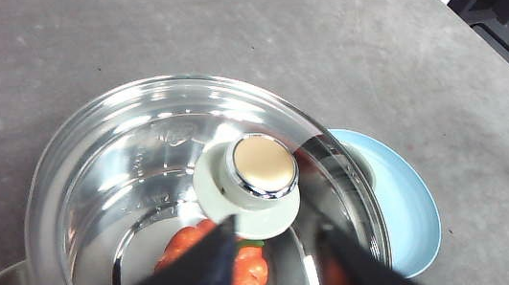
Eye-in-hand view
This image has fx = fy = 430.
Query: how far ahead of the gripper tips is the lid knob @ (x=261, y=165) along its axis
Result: 11.5 centimetres
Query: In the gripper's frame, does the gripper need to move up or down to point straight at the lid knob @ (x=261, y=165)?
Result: down
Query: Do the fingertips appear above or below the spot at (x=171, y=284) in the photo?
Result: above
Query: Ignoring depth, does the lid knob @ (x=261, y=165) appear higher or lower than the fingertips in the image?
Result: higher
